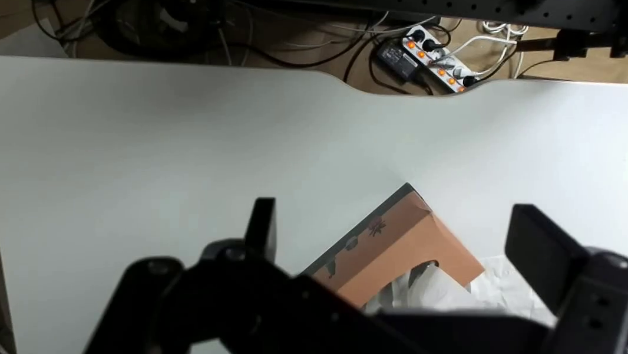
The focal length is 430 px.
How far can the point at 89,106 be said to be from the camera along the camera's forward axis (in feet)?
2.003

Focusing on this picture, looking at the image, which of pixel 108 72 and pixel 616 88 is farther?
pixel 616 88

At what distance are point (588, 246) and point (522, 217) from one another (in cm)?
70.4

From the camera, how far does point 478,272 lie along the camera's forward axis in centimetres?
58.2

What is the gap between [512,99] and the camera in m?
0.645

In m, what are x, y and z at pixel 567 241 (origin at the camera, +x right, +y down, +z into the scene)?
(0.075, 0.019, 0.129)

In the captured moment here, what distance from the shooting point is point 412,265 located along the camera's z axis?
0.564m

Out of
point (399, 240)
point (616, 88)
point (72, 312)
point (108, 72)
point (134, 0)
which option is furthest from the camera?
point (134, 0)

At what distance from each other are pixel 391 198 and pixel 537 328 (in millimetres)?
574

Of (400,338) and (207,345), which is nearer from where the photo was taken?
(400,338)

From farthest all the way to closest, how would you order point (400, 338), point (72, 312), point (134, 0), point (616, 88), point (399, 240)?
point (134, 0) > point (72, 312) > point (616, 88) > point (399, 240) > point (400, 338)

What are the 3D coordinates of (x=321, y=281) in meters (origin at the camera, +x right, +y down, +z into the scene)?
(0.012, 0.151, 0.626)

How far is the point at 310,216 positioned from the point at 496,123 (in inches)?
12.45

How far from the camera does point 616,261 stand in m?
0.115

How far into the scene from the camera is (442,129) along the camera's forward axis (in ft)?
2.141

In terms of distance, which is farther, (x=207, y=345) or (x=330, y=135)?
(x=207, y=345)

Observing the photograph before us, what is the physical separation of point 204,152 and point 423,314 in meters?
0.579

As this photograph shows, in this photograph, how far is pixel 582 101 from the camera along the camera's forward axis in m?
0.653

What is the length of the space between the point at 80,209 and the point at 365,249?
43.2cm

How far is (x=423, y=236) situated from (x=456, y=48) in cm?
117.6

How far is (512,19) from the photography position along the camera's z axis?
0.564m

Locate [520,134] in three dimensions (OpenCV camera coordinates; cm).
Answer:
(31.6, -6.5, 66.3)

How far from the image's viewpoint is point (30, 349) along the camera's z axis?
28.39 inches
